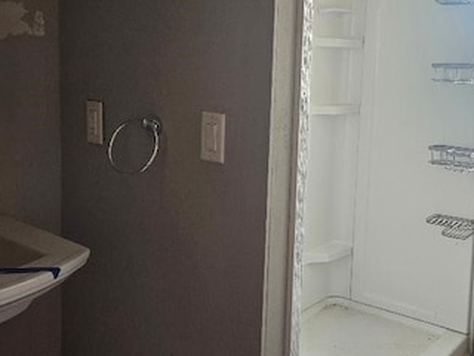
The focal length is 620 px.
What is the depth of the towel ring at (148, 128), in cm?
156.7
